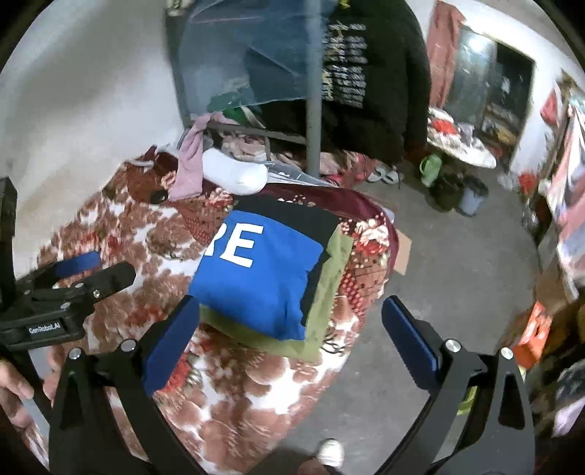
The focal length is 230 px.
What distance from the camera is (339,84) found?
0.70 meters

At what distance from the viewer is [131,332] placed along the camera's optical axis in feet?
1.55

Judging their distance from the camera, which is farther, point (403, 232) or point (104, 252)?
point (403, 232)

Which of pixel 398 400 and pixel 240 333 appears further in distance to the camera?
pixel 398 400

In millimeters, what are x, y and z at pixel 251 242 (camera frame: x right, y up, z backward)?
(-94, -8, -500)

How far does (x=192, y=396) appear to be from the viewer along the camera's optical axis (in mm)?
401

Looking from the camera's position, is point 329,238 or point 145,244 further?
point 145,244

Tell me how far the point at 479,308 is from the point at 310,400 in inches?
54.34

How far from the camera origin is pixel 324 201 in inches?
27.56

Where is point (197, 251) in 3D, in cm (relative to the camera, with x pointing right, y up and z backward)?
(-29.9, -4.1, -66.3)

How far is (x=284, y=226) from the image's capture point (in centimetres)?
53.3

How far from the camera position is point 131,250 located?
0.68m

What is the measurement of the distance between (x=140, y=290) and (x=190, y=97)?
1111mm

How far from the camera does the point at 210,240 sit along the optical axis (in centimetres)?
68.7

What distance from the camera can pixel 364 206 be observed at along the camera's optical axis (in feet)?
2.17

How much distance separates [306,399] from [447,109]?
377.7 centimetres

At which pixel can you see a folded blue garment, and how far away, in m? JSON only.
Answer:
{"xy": [260, 277], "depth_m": 0.463}

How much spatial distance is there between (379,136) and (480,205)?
196.3cm
